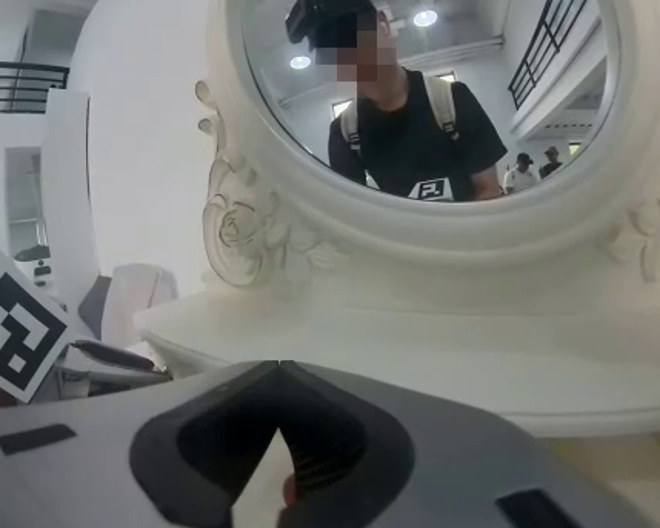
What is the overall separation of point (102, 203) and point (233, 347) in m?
1.09

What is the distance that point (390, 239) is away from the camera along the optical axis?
197 millimetres

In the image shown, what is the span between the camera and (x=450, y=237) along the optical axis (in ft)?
0.58

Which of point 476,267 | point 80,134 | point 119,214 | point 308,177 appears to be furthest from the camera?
point 80,134

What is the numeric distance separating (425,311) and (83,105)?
179.7cm

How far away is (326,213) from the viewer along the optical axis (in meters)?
0.21

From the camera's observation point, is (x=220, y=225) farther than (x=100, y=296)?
No

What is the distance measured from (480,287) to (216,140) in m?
0.35

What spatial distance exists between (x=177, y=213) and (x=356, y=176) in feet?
1.31

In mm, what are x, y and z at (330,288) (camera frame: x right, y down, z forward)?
(0, 26, 247)

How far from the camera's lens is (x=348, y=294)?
239mm

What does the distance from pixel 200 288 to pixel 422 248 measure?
16.23 inches

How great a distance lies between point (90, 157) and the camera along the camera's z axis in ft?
2.43

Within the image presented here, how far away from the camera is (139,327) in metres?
0.20

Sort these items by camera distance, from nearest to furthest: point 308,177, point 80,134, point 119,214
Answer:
point 308,177
point 119,214
point 80,134

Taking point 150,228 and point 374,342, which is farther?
point 150,228

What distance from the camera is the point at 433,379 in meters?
0.13

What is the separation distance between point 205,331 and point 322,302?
125 mm

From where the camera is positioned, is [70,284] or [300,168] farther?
[70,284]

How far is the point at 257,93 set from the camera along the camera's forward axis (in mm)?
232

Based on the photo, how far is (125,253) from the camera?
0.62 meters

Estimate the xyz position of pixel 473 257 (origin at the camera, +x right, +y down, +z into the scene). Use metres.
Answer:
(0.112, -0.003, 0.173)

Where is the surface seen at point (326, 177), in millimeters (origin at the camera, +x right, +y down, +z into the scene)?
(-1, -80, 208)
